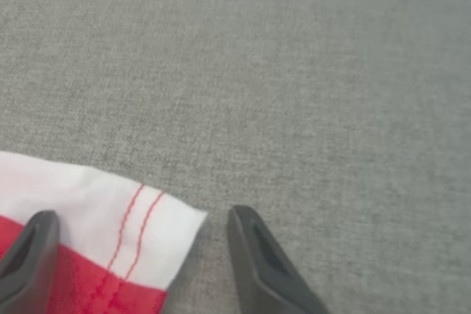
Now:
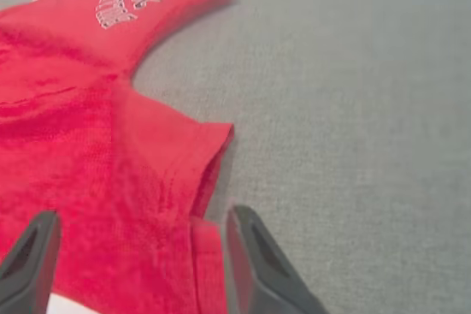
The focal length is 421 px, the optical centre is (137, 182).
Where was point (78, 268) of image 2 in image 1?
out of view
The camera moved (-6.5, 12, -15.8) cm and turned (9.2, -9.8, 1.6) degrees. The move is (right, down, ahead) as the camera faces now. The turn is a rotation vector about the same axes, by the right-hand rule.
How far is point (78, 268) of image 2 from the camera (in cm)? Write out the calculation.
In image 1: out of view, so can't triangulate
Depth ≈ 19.9 cm
